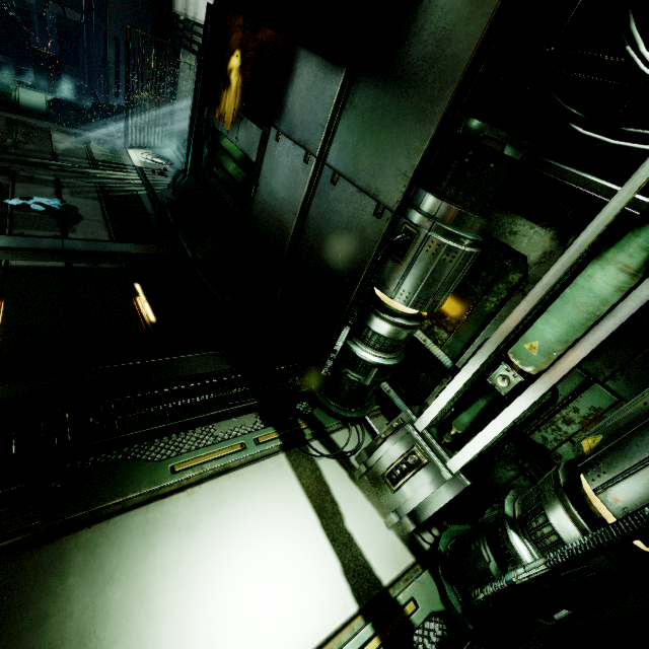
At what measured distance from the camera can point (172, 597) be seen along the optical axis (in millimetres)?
2104

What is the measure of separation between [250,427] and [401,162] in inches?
130

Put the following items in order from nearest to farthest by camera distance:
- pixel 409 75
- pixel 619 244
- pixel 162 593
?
1. pixel 619 244
2. pixel 162 593
3. pixel 409 75

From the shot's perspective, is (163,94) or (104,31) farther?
(104,31)

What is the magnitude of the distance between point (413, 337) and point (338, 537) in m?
2.06

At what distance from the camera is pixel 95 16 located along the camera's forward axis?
43.3 ft

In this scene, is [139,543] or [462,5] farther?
[462,5]

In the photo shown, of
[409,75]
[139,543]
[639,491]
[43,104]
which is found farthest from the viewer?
[43,104]

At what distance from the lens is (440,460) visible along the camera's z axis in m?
2.91

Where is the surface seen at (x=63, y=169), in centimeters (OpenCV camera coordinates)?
(-597, -354, 742)

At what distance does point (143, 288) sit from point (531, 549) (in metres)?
5.36

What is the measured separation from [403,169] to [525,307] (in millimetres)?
2141

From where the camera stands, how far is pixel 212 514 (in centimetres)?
255

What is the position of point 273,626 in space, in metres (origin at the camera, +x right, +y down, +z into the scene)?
(-0.34, 2.02, 2.17)

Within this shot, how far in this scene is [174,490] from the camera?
259 cm

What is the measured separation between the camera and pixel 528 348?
2.36 meters

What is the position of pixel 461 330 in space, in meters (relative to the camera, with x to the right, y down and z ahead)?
(1.38, 0.06, 3.26)

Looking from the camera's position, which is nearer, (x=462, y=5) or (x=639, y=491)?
(x=639, y=491)

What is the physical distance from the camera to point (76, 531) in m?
2.18

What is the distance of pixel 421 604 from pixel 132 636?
6.67ft

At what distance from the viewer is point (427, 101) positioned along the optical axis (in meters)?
3.32

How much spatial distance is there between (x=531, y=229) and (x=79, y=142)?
11349 millimetres

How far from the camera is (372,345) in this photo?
10.6 ft
